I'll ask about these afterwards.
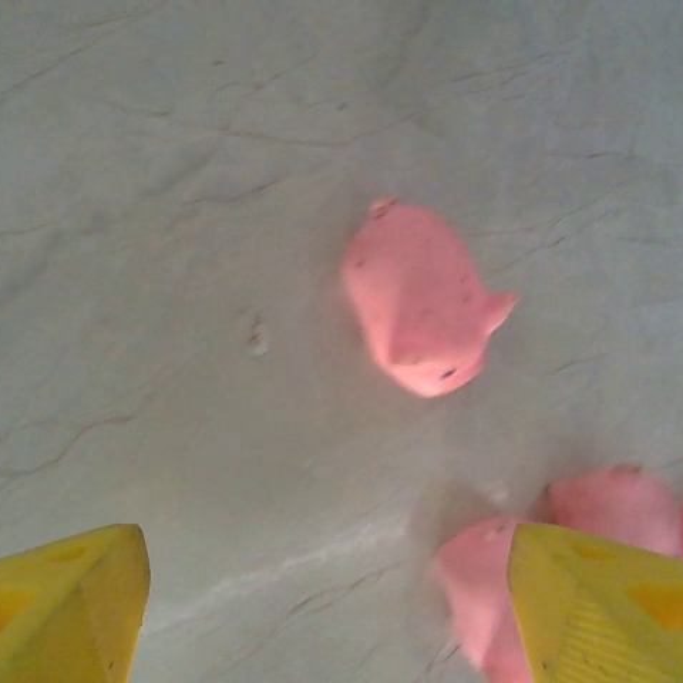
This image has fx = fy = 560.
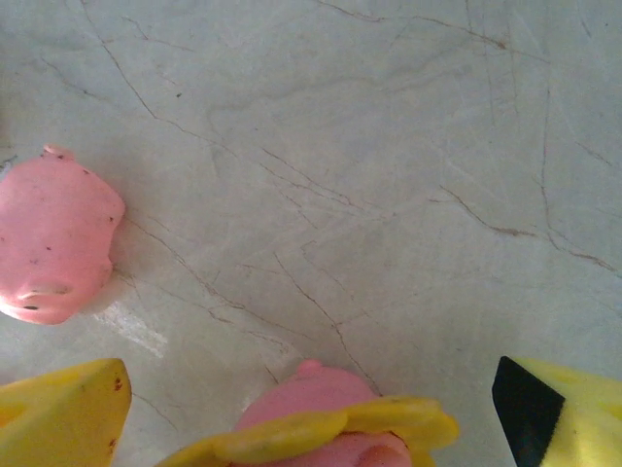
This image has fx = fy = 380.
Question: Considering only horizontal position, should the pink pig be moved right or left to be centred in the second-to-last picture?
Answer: left

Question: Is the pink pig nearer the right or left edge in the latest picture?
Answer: left

